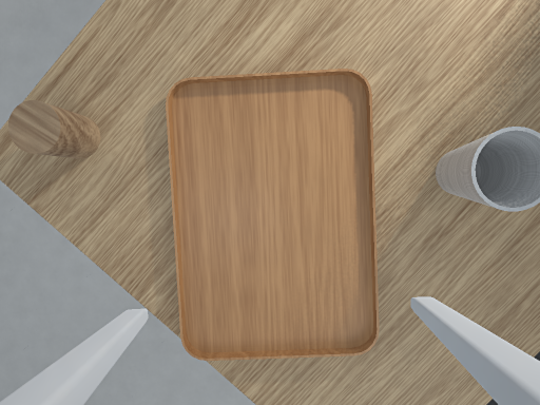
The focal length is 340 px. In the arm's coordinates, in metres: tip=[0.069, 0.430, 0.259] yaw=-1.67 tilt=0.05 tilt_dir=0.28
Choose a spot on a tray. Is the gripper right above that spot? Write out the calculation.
Tray: at (274, 214)
Going straight down, the gripper lands at: (279, 221)
Gap right in the image ≈ -0.005 m
Gap up in the image ≈ 0.008 m
Image right, in the arm's axes = (cos(yaw), sin(yaw)) = (cos(-1.67), sin(-1.67)) = (-0.099, -0.995)
Image up, in the arm's axes = (-sin(yaw), cos(yaw)) = (0.995, -0.099)
Move = gap right · image right + gap up · image up = -0.005 · (-0.099, -0.995) + 0.008 · (0.995, -0.099) = (0.008, 0.004) m
Target = tip + move = (0.069, 0.430) + (0.008, 0.004) = (0.077, 0.434) m
Length of the move = √(0.008² + 0.004²) = 0.009 m
Lined up (within 0.02 m)? 0.009 < 0.02, so yes
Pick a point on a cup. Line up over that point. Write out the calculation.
Cup: at (496, 170)
Going straight down, the gripper lands at: (279, 221)
Gap right in the image ≈ 0.206 m
Gap up in the image ≈ 0.043 m
Image right, in the arm's axes = (cos(yaw), sin(yaw)) = (cos(-1.67), sin(-1.67)) = (-0.099, -0.995)
Image up, in the arm's axes = (-sin(yaw), cos(yaw)) = (0.995, -0.099)
Move = gap right · image right + gap up · image up = 0.206 · (-0.099, -0.995) + 0.043 · (0.995, -0.099) = (0.022, -0.209) m
Target = tip + move = (0.069, 0.430) + (0.022, -0.209) = (0.091, 0.221) m
Length of the move = √(0.022² + (-0.209)²) = 0.210 m
Lined up to begin with (within 0.02 m)? 0.210 ≥ 0.02, so no
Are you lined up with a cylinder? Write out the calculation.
Cylinder: at (53, 131)
Going straight down, the gripper lands at: (279, 221)
Gap right in the image ≈ -0.187 m
Gap up in the image ≈ 0.093 m
Image right, in the arm's axes = (cos(yaw), sin(yaw)) = (cos(-1.67), sin(-1.67)) = (-0.099, -0.995)
Image up, in the arm's axes = (-sin(yaw), cos(yaw)) = (0.995, -0.099)
Move = gap right · image right + gap up · image up = -0.187 · (-0.099, -0.995) + 0.093 · (0.995, -0.099) = (0.111, 0.177) m
Target = tip + move = (0.069, 0.430) + (0.111, 0.177) = (0.180, 0.607) m
Length of the move = √(0.111² + 0.177²) = 0.209 m
Lined up (within 0.02 m)? 0.209 ≥ 0.02, so no
